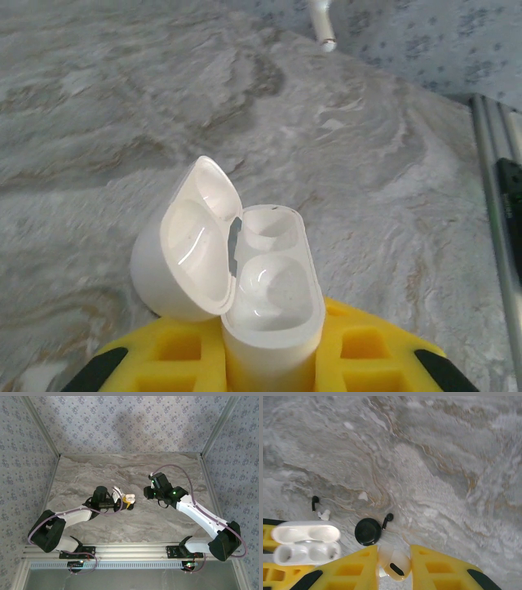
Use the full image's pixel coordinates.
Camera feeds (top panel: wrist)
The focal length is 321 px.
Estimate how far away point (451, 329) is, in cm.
25.5
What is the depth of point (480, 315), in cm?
27.1
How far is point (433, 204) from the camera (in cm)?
35.2
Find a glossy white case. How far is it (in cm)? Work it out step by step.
Pixel: (269, 310)
Endpoints: (158, 207), (320, 338)
Size in pixels = √((320 - 158)² + (338 - 207)²) = 208 px
Physical size ≈ 4.3 cm
Depth = focal length × physical size / size in pixels = 321 × 4.3 / 208 = 6.6 cm
